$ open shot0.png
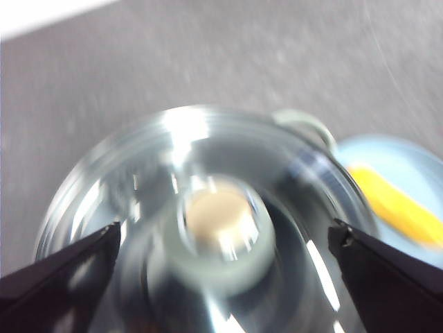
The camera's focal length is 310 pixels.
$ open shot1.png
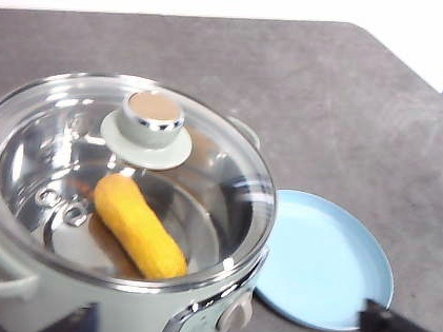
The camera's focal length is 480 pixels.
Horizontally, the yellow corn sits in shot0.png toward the right.
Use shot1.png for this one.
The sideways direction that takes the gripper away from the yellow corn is right.
